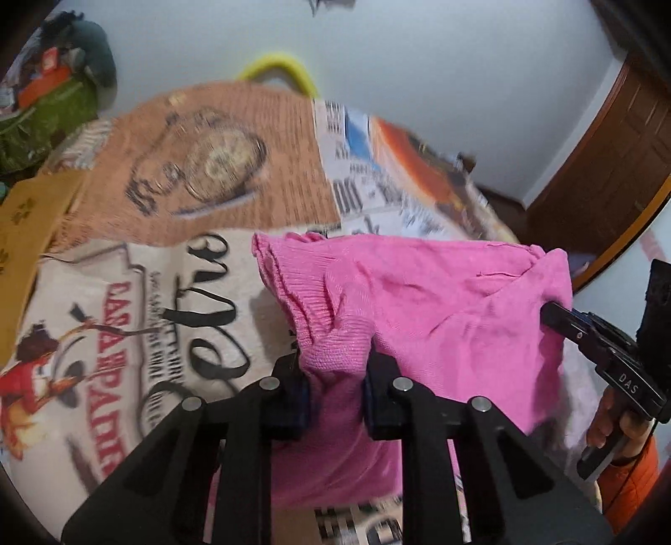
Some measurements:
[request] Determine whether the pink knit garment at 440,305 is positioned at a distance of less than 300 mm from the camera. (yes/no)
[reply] Yes.
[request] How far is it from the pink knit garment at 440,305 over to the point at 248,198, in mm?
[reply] Roughly 263 mm.
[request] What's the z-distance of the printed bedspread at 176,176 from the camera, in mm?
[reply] Roughly 309 mm.
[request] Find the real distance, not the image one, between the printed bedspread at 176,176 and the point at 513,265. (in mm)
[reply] Roughly 423 mm.
